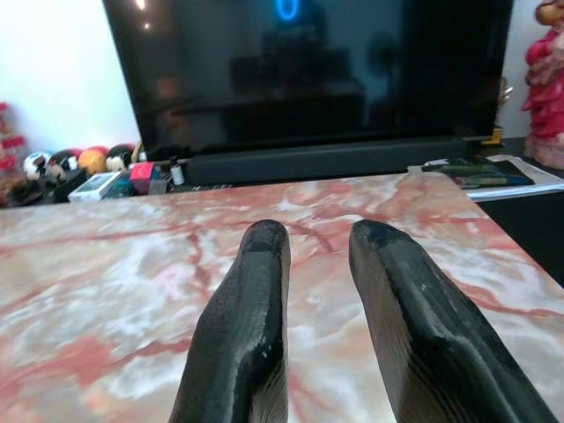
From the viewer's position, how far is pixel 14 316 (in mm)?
372

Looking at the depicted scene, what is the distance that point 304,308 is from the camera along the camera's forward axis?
329 mm

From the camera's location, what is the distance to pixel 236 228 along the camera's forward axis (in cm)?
49.2

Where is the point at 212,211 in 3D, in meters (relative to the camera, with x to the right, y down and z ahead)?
(-0.107, 0.008, 0.558)

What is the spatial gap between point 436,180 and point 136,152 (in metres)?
1.082

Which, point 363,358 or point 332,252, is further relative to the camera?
point 332,252

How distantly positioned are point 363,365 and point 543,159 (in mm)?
988

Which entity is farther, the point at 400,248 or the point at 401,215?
the point at 401,215

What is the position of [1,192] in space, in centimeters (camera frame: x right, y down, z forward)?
(-96.6, -4.6, 122.0)

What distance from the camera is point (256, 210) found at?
1.765 ft

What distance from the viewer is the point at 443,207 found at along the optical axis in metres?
0.475

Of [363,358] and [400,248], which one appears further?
[363,358]

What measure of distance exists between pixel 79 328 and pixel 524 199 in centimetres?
91.5

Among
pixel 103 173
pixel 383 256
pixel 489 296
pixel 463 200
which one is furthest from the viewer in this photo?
pixel 103 173

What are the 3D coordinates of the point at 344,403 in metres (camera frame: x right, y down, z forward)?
(0.043, 0.134, 0.240)

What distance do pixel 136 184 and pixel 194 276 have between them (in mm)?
776

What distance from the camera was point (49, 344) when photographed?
328mm

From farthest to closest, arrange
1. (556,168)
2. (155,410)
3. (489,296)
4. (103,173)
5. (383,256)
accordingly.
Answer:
1. (103,173)
2. (556,168)
3. (489,296)
4. (155,410)
5. (383,256)

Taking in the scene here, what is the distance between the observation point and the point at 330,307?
1.068 ft

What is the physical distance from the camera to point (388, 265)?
2.88 inches

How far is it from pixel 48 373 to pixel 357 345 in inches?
10.14

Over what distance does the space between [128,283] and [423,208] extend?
38.5 cm

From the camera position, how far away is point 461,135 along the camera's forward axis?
1.063m
